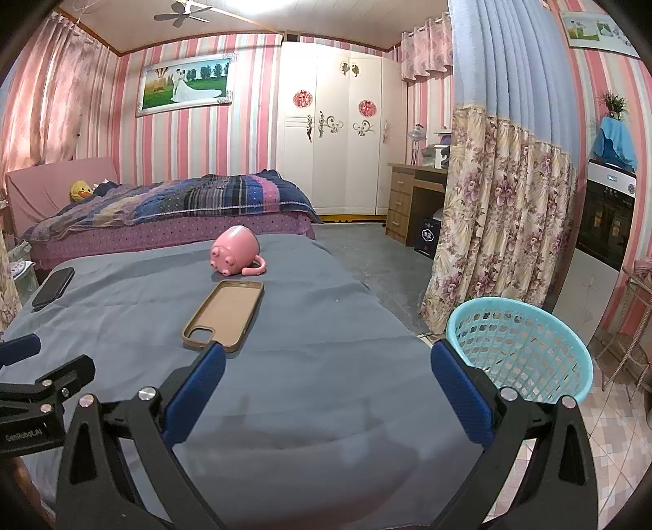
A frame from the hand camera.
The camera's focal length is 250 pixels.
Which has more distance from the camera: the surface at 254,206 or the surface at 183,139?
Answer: surface at 183,139
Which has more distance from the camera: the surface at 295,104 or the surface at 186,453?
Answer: surface at 295,104
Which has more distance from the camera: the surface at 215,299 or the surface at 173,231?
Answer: surface at 173,231
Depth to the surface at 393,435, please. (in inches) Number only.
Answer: 6.7
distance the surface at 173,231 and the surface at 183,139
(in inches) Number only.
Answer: 86.0
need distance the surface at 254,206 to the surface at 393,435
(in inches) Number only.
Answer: 48.5
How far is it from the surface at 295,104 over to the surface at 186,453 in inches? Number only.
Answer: 110.8
